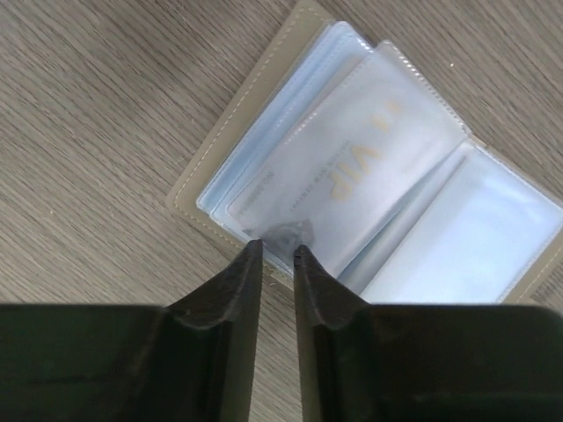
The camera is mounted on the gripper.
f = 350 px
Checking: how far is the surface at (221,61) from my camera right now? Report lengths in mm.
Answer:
~144 mm
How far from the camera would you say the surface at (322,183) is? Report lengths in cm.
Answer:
~14.6 cm
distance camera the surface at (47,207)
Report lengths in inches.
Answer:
~5.9 in
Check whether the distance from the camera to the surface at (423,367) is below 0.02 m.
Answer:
no
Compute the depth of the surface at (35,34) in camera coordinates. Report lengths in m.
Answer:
~0.139 m
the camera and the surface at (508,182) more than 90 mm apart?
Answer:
yes
